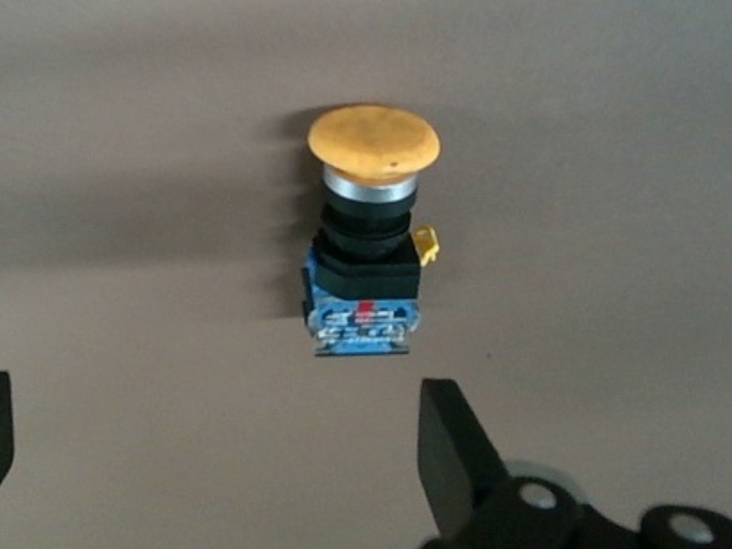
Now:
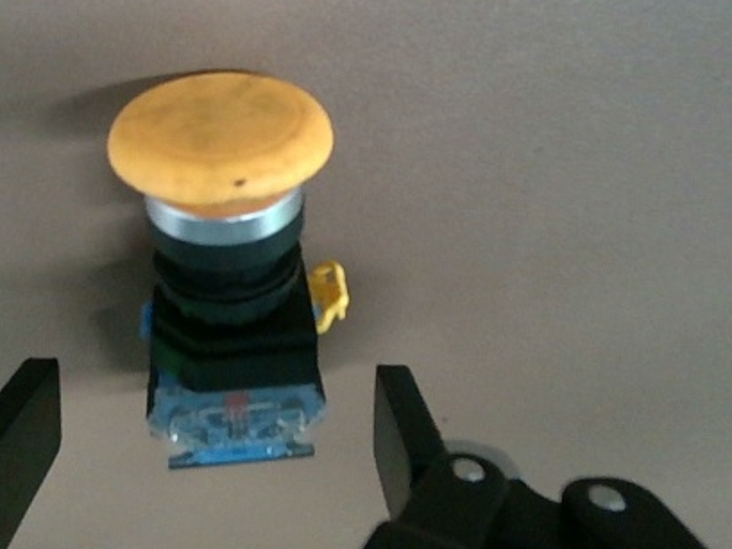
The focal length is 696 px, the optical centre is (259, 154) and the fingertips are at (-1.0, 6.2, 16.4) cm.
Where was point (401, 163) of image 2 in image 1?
[471, 168]
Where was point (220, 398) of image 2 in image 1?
[356, 305]
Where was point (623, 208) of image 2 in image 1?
[616, 205]
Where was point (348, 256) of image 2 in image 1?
[436, 225]
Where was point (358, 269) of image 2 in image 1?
[441, 234]
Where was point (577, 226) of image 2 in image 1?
[585, 216]
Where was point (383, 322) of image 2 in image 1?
[454, 275]
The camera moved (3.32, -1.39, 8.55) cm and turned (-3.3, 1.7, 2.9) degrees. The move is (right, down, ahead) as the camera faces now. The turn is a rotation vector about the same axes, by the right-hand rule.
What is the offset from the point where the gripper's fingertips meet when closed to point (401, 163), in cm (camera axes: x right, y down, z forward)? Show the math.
In image 1: (471, 168)
Lens distortion: small
With the camera's turn undone = (471, 168) rotated by (3.3, -1.7, -2.9) degrees = (448, 118)
Shift in x = 448 - 401 = 47 px
Pixels from centre = 448 - 259 = 189 px
Depth = (focal length * move right - pixels from centre * move ahead) / shift = (696 * 3.32 - 189 * 8.55) / 47 = (2310.72 - 1615.95) / 47 = 694.77 / 47 = 14.8 cm
Right of the camera = (x - centre x) * depth / focal length = (401 - 259) * 14.8 / 696 = 3.0 cm
Down from the camera = (y - centre y) * depth / focal length = (163 - 154) * 14.8 / 696 = 0.2 cm
From the fingertips = (right, down, depth) - fingertips = (3.0, 0.2, 14.8) - (-1.0, 6.2, 16.4) = (4.0, -6.0, -1.6) cm
Would the fingertips close on that exact spot? no
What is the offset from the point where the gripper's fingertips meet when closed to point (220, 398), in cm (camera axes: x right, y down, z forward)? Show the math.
In image 1: (356, 305)
Lens distortion: small
With the camera's turn undone = (356, 305) rotated by (3.3, -1.7, -2.9) degrees = (341, 259)
Shift in y = 259 - 398 = -139 px
Pixels from centre = 259 - 154 = 105 px
Depth = (focal length * move down - pixels from centre * move ahead) / shift = (696 * (-1.39) - 105 * 8.55) / (-139) = (-967.44 - 897.75) / (-139) = -1865.19 / (-139) = 13.4 cm
Right of the camera = (x - centre x) * depth / focal length = (220 - 259) * 13.4 / 696 = -0.8 cm
Down from the camera = (y - centre y) * depth / focal length = (398 - 154) * 13.4 / 696 = 4.7 cm
From the fingertips = (right, down, depth) - fingertips = (-0.8, 4.7, 13.4) - (-1.0, 6.2, 16.4) = (0.2, -1.5, -3.0) cm
Would the fingertips close on that exact spot? maybe
